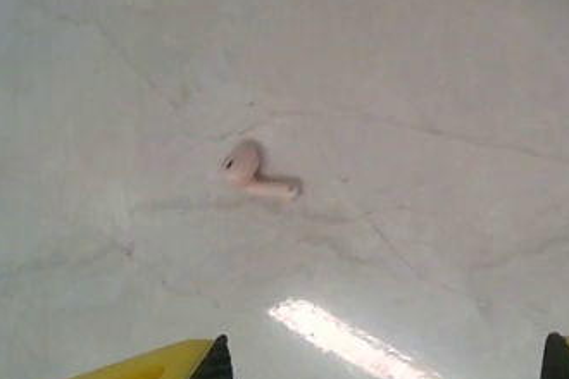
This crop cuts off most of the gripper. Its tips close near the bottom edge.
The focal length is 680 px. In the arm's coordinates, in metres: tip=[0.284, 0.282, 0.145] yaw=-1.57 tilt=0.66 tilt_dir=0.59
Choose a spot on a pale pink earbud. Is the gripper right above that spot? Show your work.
Pale pink earbud: at (242, 162)
Spot straight below the gripper: (551, 257)
Gap right in the picture ~ -0.113 m
Gap up in the picture ~ 0.032 m
Picture right, in the arm's axes = (cos(yaw), sin(yaw)) = (cos(-1.57), sin(-1.57)) = (0.001, -1.000)
Picture up, in the arm's axes = (-sin(yaw), cos(yaw)) = (1.000, 0.001)
Move = gap right * picture right + gap up * picture up = -0.113 * (0.001, -1.000) + 0.032 * (1.000, 0.001) = (0.032, 0.113) m
Target = tip + move = (0.284, 0.282) + (0.032, 0.113) = (0.316, 0.395) m
Length of the move = sqrt(0.032**2 + 0.113**2) = 0.117 m
Lined up (within 0.02 m)? 0.117 >= 0.02, so no
